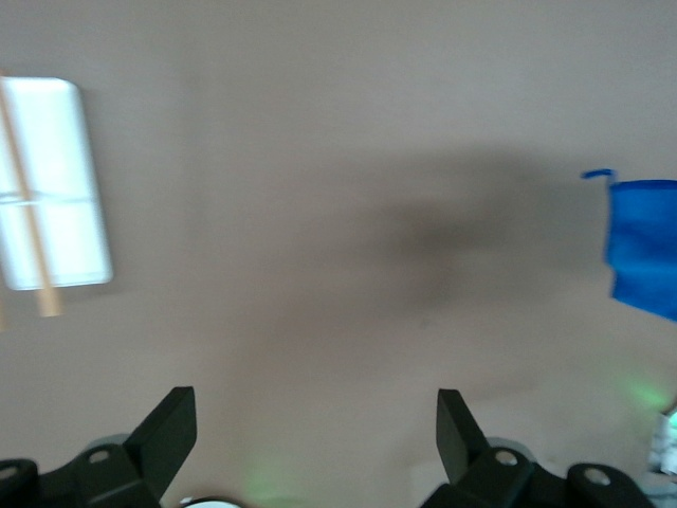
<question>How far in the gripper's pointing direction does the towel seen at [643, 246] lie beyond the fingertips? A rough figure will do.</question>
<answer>28 centimetres along the approach axis.</answer>
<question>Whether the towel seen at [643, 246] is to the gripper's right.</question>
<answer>yep</answer>
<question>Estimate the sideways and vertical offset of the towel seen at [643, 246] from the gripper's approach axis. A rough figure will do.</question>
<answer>The gripper should go 33 centimetres to the right and 5 centimetres up.</answer>
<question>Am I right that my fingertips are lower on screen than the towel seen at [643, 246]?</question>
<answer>Yep.</answer>
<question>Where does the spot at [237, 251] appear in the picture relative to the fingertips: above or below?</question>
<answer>The spot at [237, 251] appears above the fingertips in the picture.</answer>
